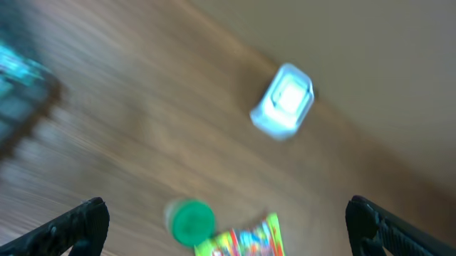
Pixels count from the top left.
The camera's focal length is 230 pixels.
So in this frame, is the green-lidded can at pixel (189, 214) off to the left or the right of the gripper? Answer: left
gripper needs to avoid the candy bag at pixel (255, 242) — move left or right? Answer: left
